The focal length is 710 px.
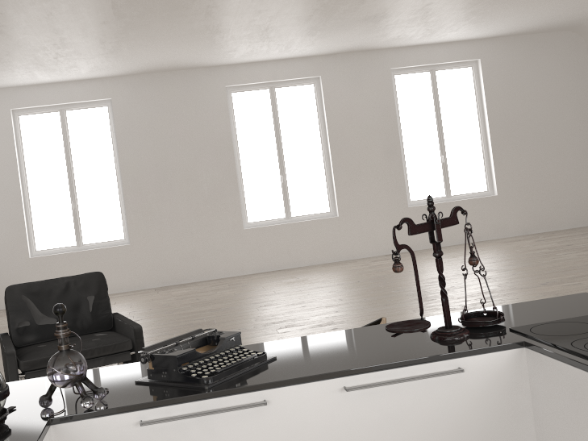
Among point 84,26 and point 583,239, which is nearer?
point 84,26

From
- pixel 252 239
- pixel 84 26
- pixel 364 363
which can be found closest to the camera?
pixel 364 363

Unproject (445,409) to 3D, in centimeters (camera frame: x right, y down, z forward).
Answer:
(47, 58, 224)

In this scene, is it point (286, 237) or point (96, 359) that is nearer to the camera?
point (96, 359)

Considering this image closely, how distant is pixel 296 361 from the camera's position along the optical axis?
2.36 m

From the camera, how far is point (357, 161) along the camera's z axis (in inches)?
523

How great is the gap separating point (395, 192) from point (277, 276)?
2.92m

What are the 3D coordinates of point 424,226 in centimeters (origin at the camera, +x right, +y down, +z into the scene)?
(44, 2, 242)

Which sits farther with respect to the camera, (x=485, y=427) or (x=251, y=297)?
(x=251, y=297)

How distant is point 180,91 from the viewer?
12.7 meters

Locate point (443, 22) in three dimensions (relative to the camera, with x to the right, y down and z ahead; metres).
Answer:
(2.42, -3.22, 11.59)

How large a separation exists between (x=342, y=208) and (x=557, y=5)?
16.2 ft

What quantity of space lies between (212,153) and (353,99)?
2819 mm

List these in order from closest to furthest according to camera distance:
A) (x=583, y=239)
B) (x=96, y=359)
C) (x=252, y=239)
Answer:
(x=96, y=359) < (x=583, y=239) < (x=252, y=239)

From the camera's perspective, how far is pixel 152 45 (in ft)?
34.1

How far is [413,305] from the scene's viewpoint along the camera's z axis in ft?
26.1

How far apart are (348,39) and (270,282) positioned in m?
4.27

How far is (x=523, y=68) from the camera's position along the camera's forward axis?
45.4 ft

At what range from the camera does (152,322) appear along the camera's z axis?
891 cm

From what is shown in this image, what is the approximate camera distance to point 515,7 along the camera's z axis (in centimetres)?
1123

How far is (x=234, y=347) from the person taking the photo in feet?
8.08

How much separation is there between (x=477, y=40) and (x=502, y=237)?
12.4ft

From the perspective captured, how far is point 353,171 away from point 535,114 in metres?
3.78
